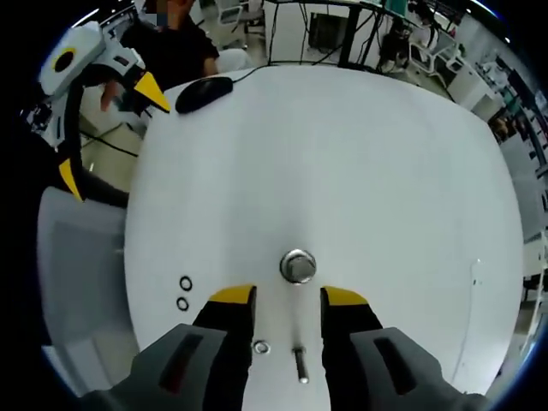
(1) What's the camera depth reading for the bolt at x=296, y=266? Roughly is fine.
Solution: 13 centimetres
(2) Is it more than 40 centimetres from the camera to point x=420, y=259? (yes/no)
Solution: no
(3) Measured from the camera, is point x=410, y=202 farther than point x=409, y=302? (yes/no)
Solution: yes
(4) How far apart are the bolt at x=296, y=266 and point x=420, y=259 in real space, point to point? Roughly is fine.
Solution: 19 centimetres
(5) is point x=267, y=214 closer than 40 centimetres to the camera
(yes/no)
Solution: yes
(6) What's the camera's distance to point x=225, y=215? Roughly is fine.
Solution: 20 centimetres
